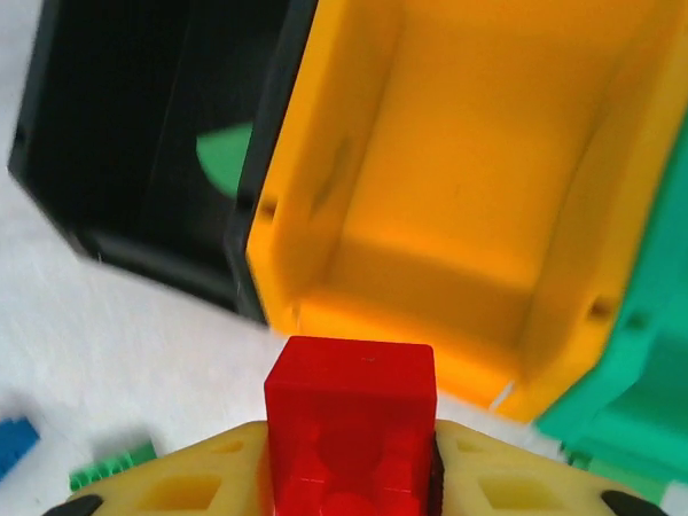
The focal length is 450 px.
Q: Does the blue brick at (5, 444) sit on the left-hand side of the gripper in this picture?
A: Yes.
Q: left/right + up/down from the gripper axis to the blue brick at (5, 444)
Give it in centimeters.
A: Left by 21.2 centimeters; down by 14.4 centimeters.
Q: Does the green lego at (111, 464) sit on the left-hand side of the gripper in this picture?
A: Yes.
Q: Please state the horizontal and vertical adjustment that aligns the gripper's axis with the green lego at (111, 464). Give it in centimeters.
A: Left by 13.6 centimeters; down by 14.0 centimeters.
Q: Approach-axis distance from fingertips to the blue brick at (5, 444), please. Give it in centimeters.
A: 13.4 centimeters.
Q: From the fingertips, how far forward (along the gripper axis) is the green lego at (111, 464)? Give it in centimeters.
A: 11.6 centimeters.
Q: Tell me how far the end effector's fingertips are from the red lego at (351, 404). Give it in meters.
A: 0.017 meters.
